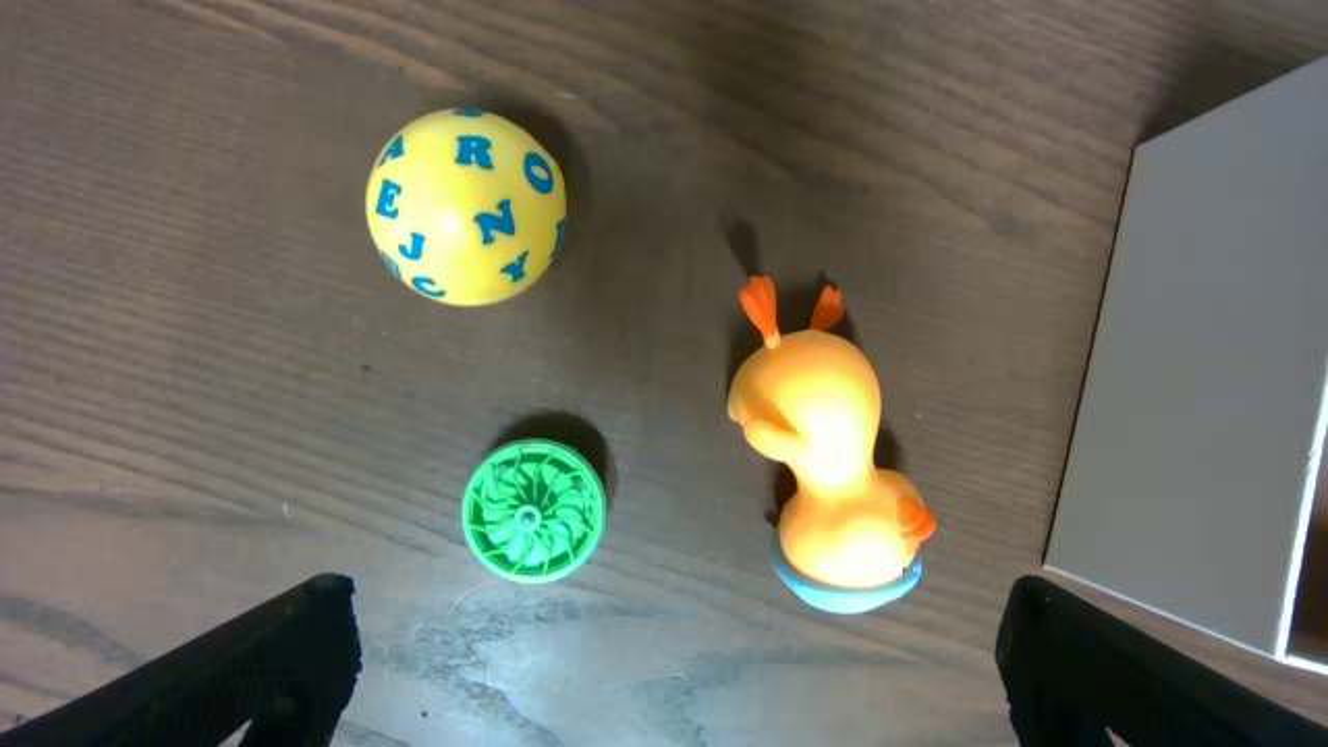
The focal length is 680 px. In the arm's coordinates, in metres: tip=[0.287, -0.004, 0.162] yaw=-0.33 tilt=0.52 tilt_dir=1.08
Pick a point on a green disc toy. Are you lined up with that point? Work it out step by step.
Green disc toy: pixel (532, 505)
Spot straight below the gripper: (622, 485)
Offset right in the image ≈ -0.032 m
Offset up in the image ≈ -0.005 m
Image right, in the arm's axes = (cos(yaw), sin(yaw)) = (cos(-0.33), sin(-0.33)) = (0.946, -0.324)
Image up, in the arm's axes = (-sin(yaw), cos(yaw)) = (0.324, 0.946)
Move = offset right × image right + offset up × image up = -0.032 × (0.946, -0.324) + (-0.005) × (0.324, 0.946) = (-0.032, 0.006) m
New position = tip + move = (0.287, -0.004) + (-0.032, 0.006) = (0.255, 0.002) m
Distance to move = √((-0.032)² + 0.006²) = 0.033 m
Lined up (within 0.02 m)? 0.033 ≥ 0.02, so no
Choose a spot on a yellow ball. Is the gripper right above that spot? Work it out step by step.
Yellow ball: pixel (467, 198)
Spot straight below the gripper: (622, 485)
Offset right in the image ≈ -0.050 m
Offset up in the image ≈ 0.093 m
Image right, in the arm's axes = (cos(yaw), sin(yaw)) = (cos(-0.33), sin(-0.33)) = (0.946, -0.324)
Image up, in the arm's axes = (-sin(yaw), cos(yaw)) = (0.324, 0.946)
Move = offset right × image right + offset up × image up = -0.050 × (0.946, -0.324) + 0.093 × (0.324, 0.946) = (-0.017, 0.104) m
New position = tip + move = (0.287, -0.004) + (-0.017, 0.104) = (0.270, 0.100) m
Distance to move = √((-0.017)² + 0.104²) = 0.105 m
Lined up (within 0.02 m)? 0.105 ≥ 0.02, so no
